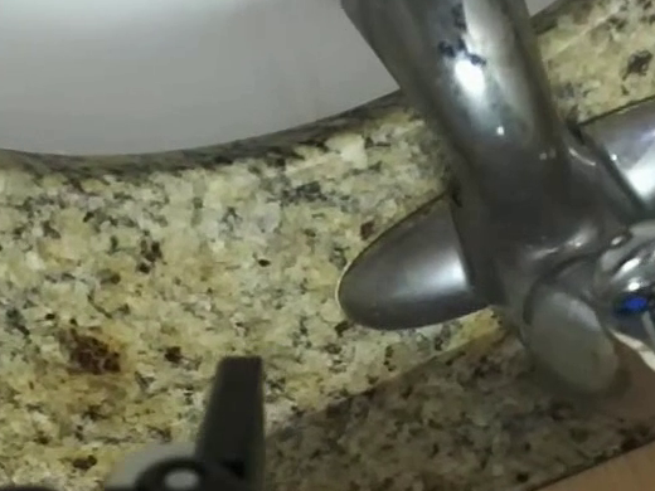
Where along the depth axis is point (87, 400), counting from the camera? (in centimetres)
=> Around 37.3 cm.
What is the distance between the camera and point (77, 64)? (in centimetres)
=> About 32.2 cm.
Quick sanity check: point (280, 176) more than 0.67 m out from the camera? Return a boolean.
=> False
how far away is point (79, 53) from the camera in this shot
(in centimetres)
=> Around 32.0 cm.
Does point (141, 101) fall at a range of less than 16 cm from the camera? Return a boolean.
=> False
